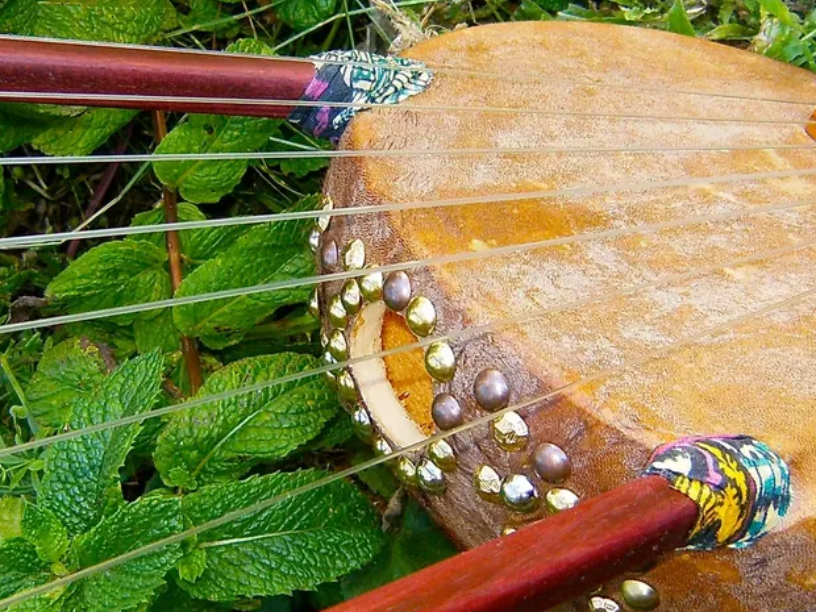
Along the camera's viewing axis, the colorful patterned fabric wrap seen at (354,88) is seven hundred nine millimetres out.
The colorful patterned fabric wrap seen at (354,88) lies at a distance from the animal skin drumhead seen at (745,346) of about one hundred seventy millimetres.
By my estimate, the animal skin drumhead is six hundred forty-six millimetres from the camera.
The camera is separated from the surface at (23,392) by eight hundred seventeen millimetres.
